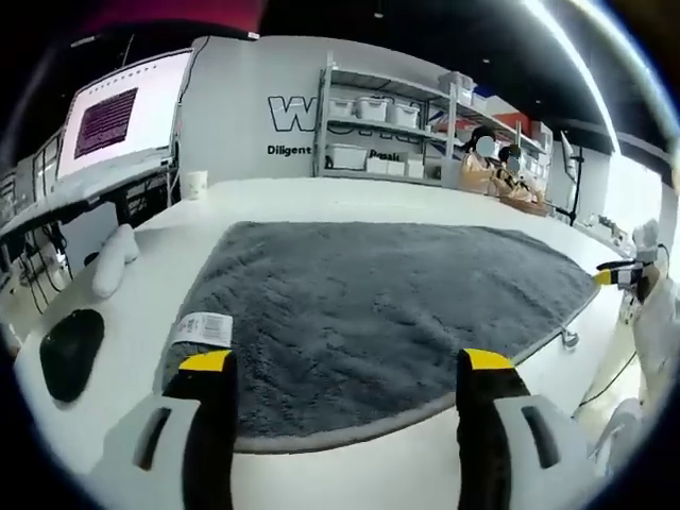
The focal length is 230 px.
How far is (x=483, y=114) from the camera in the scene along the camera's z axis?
223.1cm

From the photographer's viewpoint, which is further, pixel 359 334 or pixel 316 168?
pixel 316 168

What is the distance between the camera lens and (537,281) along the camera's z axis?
0.243m

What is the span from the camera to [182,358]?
106 mm

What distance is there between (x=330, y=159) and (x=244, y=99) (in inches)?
53.27

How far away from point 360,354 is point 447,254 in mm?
225

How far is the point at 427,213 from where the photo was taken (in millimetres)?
540

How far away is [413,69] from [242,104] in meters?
2.382

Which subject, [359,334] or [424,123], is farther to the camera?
[424,123]

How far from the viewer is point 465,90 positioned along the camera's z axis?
205.2cm

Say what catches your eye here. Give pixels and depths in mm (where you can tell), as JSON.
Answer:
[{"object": "white table", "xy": [320, 193]}, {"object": "paper cup", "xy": [194, 183], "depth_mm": 543}, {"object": "white label", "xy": [203, 327], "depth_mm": 132}]

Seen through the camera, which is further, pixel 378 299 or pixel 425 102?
pixel 425 102

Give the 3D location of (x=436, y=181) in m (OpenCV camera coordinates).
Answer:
(1.121, -0.905, 2.497)

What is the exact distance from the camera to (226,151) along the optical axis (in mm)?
2232

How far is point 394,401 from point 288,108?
2893mm

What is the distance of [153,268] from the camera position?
20.2 cm

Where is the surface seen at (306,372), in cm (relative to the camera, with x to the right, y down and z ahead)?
(-2.3, 7.0, 12.0)

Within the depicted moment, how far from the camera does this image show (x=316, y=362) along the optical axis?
0.127 m
